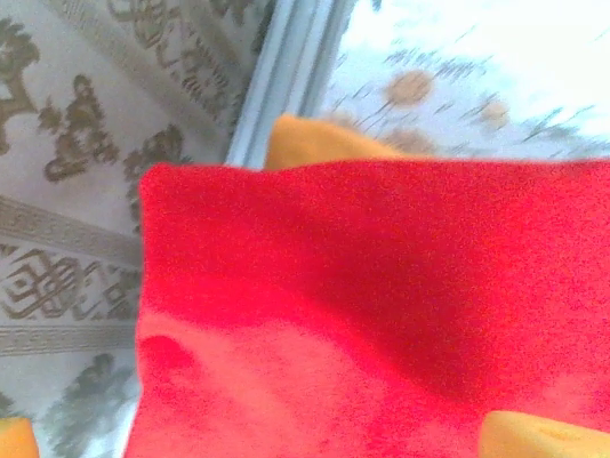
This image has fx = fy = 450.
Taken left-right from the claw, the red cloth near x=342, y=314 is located 1.3 in to the right.
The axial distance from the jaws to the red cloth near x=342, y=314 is 2.9 in.
